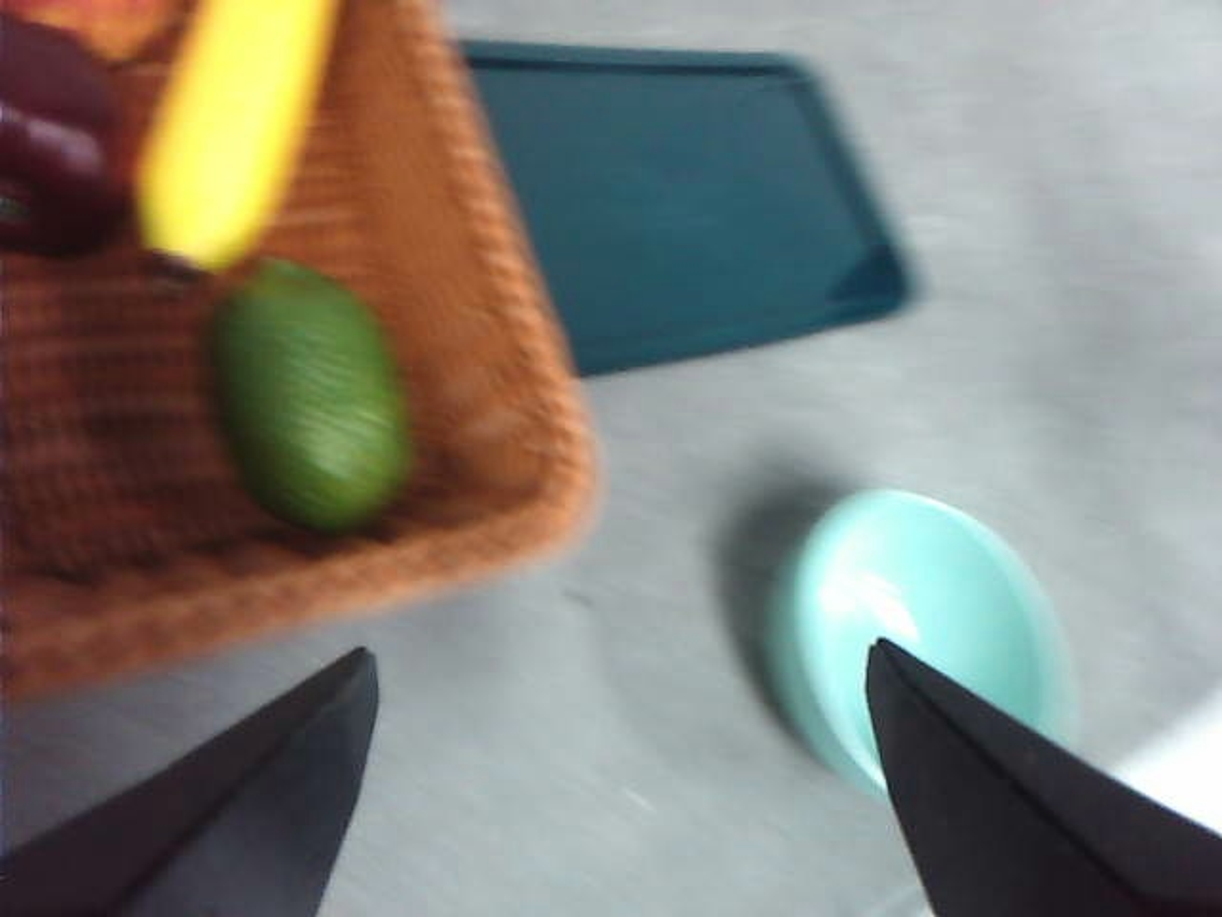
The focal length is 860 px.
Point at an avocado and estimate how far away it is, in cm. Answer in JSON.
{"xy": [310, 396], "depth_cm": 25.1}
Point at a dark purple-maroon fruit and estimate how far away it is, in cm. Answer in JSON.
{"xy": [56, 144], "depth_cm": 24.2}
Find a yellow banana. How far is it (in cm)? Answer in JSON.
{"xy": [226, 119], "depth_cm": 28.0}
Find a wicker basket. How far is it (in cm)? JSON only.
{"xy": [499, 365], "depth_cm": 29.5}
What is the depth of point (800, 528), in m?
0.392
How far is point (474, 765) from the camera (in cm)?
29.3
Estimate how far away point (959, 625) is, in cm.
38.2
